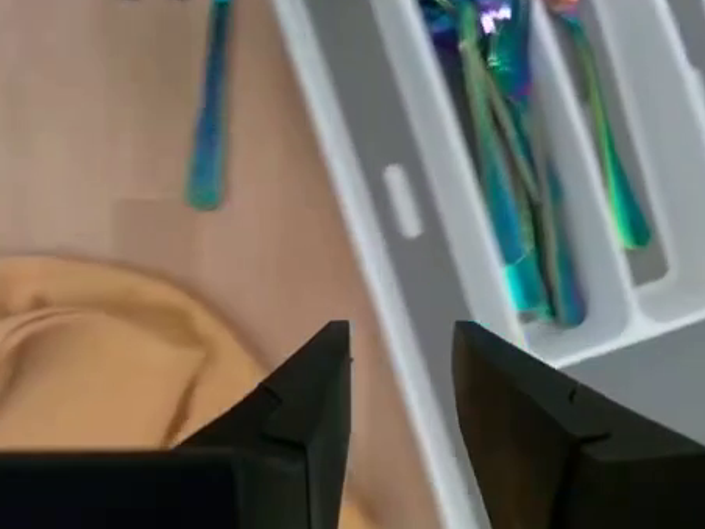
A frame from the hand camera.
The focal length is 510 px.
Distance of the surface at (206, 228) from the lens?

About 11.2 inches from the camera.

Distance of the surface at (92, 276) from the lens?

About 10.8 inches from the camera.

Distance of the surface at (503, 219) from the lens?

About 10.7 inches from the camera.

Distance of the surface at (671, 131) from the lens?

About 10.4 inches from the camera.

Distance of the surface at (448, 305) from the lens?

About 11.2 inches from the camera.

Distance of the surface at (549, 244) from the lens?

About 10.7 inches from the camera.

